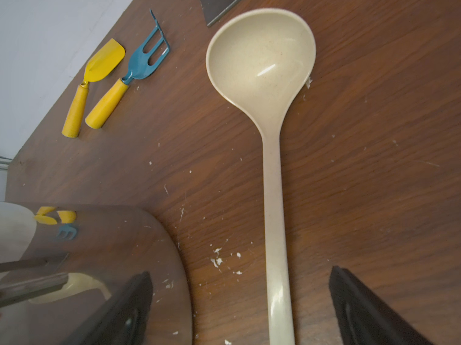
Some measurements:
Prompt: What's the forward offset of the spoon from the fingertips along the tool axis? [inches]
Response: 5.9

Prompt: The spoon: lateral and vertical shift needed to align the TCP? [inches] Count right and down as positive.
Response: [1.0, -3.7]

